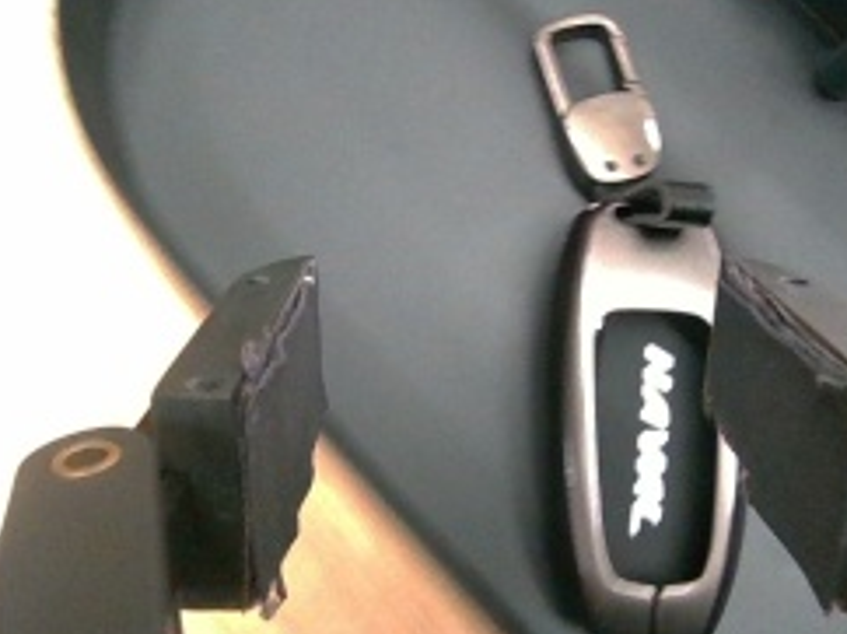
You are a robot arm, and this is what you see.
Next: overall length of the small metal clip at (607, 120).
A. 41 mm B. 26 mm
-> A. 41 mm
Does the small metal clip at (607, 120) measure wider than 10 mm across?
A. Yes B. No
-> A. Yes
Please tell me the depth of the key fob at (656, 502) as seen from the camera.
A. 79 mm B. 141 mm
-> B. 141 mm
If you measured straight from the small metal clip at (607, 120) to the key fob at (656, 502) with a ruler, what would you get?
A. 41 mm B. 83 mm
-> B. 83 mm
